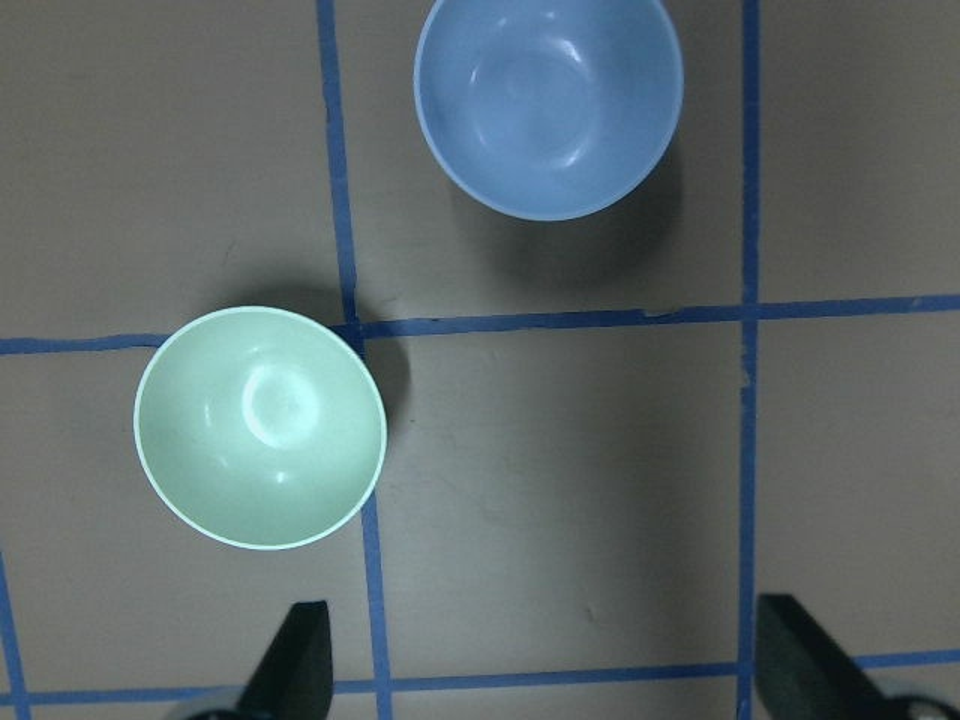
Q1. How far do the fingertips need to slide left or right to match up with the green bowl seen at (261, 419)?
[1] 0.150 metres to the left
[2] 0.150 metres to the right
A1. 1

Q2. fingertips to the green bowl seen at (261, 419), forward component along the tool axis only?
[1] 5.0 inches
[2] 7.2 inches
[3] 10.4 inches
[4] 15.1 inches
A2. 3

